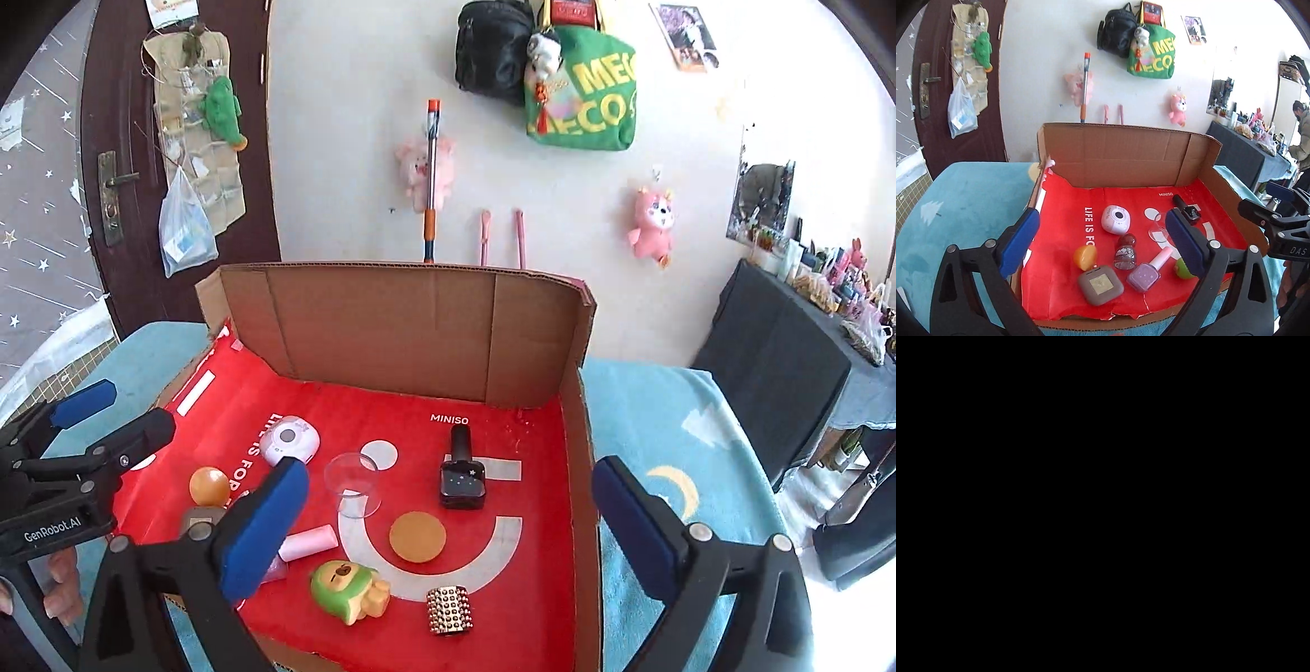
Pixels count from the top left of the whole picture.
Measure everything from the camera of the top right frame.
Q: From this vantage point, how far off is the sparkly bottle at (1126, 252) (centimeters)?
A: Depth: 18.2 cm.
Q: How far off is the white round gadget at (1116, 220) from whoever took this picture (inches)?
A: Approximately 9.1 in.
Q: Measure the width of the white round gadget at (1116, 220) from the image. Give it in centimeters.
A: The white round gadget at (1116, 220): about 4.7 cm.
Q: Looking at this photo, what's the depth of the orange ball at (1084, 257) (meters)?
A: 0.171 m or so.
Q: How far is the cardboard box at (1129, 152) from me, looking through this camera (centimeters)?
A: Roughly 29.9 cm from the viewpoint.
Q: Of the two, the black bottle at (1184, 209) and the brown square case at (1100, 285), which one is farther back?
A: Looks like the black bottle.
